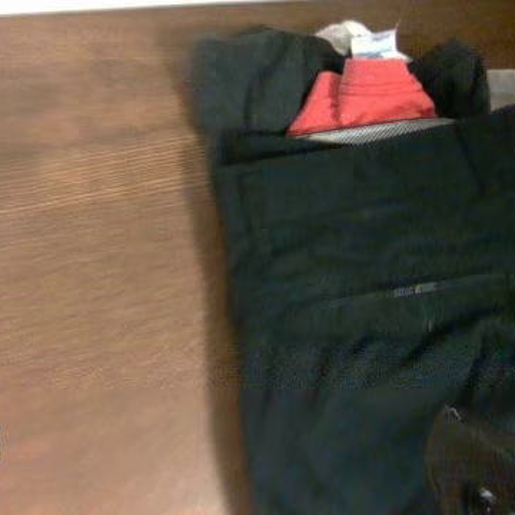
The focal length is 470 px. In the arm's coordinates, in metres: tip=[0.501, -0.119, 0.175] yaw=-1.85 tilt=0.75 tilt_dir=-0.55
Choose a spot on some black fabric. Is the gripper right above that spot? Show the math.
Black fabric: at (414, 308)
Going straight down, the gripper lands at: (134, 405)
Offset right in the picture ≈ 0.162 m
Offset up in the picture ≈ 0.057 m
Picture right, in the arm's axes = (cos(yaw), sin(yaw)) = (cos(-1.85), sin(-1.85)) = (-0.276, -0.961)
Picture up, in the arm's axes = (-sin(yaw), cos(yaw)) = (0.961, -0.276)
Move = offset right · picture right + offset up · picture up = 0.162 · (-0.276, -0.961) + 0.057 · (0.961, -0.276) = (0.010, -0.171) m
Goal = tip + move = (0.501, -0.119) + (0.010, -0.171) = (0.511, -0.290) m
Distance to move = √(0.010² + (-0.171)²) = 0.171 m
Lined up (within 0.02 m)? 0.171 ≥ 0.02, so no
